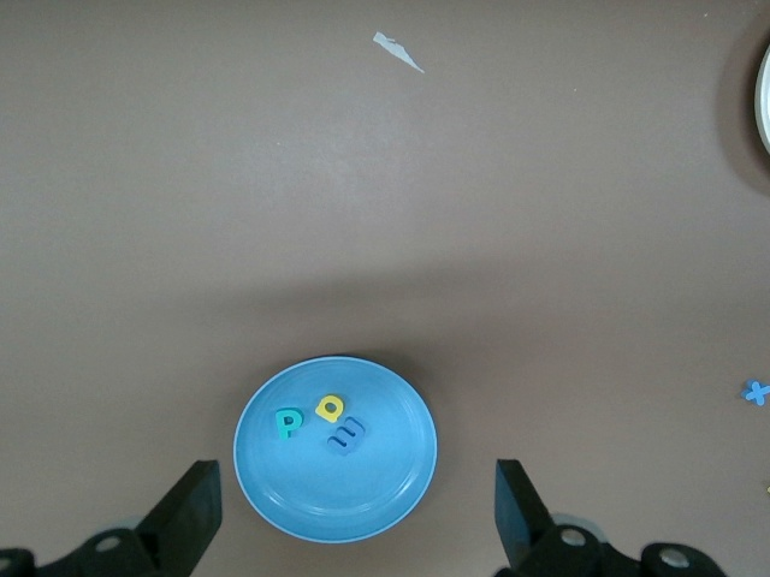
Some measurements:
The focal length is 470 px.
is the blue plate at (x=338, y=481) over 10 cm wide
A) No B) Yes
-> B
